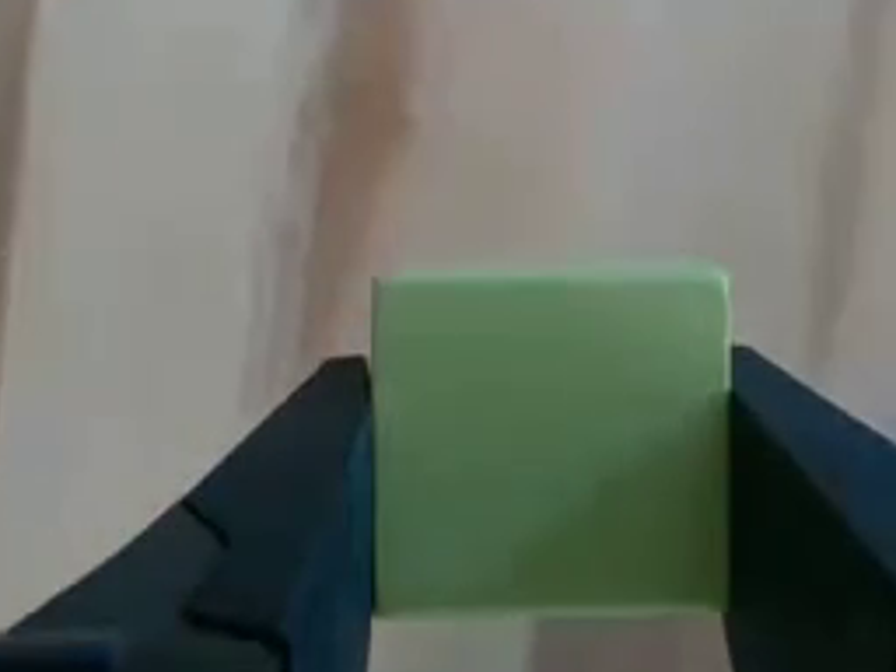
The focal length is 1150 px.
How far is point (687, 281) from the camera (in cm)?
9.4
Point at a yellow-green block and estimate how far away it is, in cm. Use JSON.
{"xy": [551, 369], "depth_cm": 9.3}
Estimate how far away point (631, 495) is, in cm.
9.2
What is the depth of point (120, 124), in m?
0.171
